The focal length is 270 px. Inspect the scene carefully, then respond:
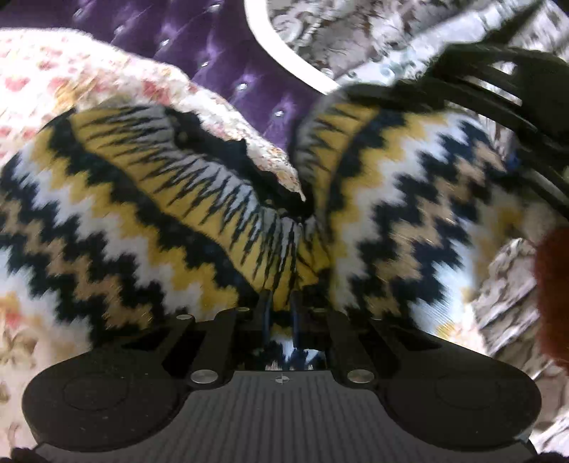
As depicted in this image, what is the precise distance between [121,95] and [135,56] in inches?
8.51

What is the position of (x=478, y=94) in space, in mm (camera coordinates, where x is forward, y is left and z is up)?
(79, -87, 63)

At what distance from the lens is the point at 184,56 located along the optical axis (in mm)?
379

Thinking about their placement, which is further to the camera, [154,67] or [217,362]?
[154,67]

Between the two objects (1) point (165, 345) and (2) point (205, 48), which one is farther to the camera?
(2) point (205, 48)

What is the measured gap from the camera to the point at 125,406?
0.043m

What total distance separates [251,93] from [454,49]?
43.1 centimetres

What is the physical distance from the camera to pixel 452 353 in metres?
0.061

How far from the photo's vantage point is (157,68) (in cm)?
31.6

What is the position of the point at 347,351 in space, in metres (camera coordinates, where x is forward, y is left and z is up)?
(0.070, -0.019, -0.033)

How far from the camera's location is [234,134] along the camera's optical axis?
0.337m

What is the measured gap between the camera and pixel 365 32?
38.6cm

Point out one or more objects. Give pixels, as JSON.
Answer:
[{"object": "floral bedspread", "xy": [53, 71]}, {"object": "dark red sleeve", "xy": [555, 292]}, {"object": "knitted sweater", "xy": [142, 221]}]

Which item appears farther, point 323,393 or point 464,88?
point 464,88

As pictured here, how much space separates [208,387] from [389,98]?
5.37 inches

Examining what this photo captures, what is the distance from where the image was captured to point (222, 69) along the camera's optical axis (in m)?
0.409

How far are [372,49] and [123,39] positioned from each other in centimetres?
47.8

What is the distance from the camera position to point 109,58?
0.798 feet
